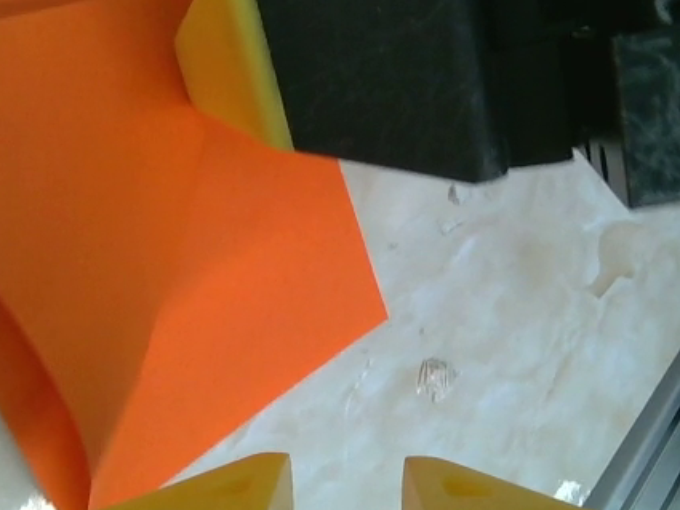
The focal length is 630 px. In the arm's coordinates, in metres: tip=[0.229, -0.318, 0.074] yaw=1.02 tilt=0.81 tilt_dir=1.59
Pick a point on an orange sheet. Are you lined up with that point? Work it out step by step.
Orange sheet: at (149, 301)
Spot straight below the gripper: (165, 397)
Error right in the image ≈ -0.004 m
Error up in the image ≈ 0.022 m
Image right, in the arm's axes = (cos(yaw), sin(yaw)) = (cos(1.02), sin(1.02)) = (0.523, 0.852)
Image up, in the arm's axes = (-sin(yaw), cos(yaw)) = (-0.852, 0.523)
Move = error right × image right + error up × image up = -0.004 × (0.523, 0.852) + 0.022 × (-0.852, 0.523) = (-0.021, 0.008) m
New position = tip + move = (0.229, -0.318) + (-0.021, 0.008) = (0.208, -0.310) m
Distance to move = √((-0.021)² + 0.008²) = 0.022 m
Lined up (within 0.02 m)? 0.022 ≥ 0.02, so no
